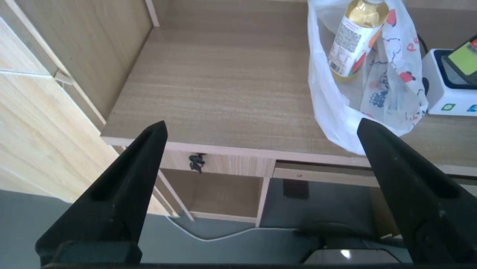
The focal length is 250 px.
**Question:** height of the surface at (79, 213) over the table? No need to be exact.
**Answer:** Its height is 28 cm.

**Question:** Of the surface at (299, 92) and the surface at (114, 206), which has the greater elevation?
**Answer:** The surface at (114, 206) is higher.

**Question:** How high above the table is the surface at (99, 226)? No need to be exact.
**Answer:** Its height is 28 cm.

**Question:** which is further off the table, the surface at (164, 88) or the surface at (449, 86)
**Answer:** It's the surface at (449, 86).

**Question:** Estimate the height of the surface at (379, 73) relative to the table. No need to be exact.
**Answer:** Its height is 2 cm.

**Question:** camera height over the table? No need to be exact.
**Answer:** It's 36 cm up.

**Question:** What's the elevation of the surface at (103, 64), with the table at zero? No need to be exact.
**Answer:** It's 5 cm up.

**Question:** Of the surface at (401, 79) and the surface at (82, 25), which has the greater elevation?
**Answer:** It's the surface at (82, 25).

